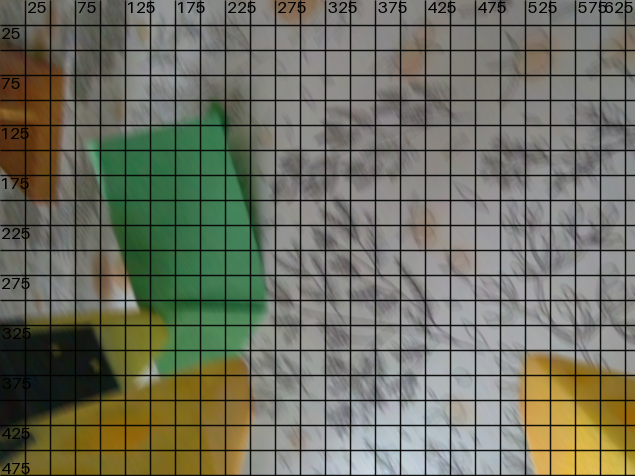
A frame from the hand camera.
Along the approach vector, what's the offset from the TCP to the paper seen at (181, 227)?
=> About 141 millimeters.
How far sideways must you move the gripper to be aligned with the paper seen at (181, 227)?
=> 102 millimeters to the left.
